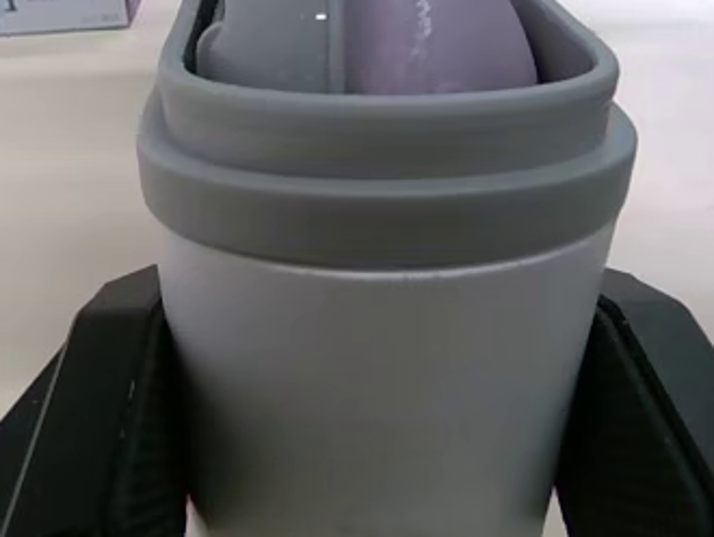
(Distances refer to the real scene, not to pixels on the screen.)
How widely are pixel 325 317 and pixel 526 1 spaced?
39 mm

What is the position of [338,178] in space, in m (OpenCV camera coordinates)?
(-0.001, -0.007, 0.062)

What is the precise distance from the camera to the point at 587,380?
8.2 cm

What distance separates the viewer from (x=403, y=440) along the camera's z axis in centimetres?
7.2

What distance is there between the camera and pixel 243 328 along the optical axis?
69 millimetres

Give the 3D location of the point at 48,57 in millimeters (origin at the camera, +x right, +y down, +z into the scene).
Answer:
(-126, -87, 337)

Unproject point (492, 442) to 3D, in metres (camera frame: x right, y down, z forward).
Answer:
(0.011, 0.015, 0.074)

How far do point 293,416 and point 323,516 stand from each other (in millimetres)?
11

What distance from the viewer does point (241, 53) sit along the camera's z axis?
0.233ft

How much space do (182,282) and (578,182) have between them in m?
0.033

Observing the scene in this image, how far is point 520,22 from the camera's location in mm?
79

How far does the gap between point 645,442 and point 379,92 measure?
3.5cm

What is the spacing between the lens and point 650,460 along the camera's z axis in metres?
0.069

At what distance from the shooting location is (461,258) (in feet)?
0.208

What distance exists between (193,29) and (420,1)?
0.021 meters

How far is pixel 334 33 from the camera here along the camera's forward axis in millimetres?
68

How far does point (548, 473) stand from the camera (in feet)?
0.276
